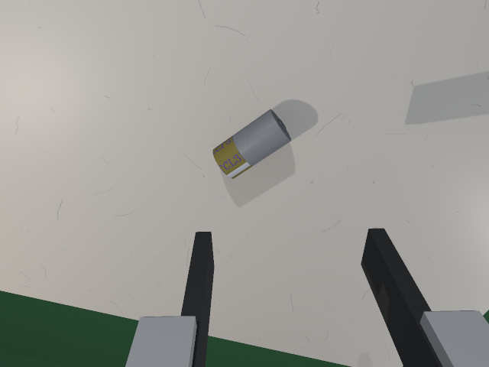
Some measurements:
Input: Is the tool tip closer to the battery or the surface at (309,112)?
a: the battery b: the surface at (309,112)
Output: a
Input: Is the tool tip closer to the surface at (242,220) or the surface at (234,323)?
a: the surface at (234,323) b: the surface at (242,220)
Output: b
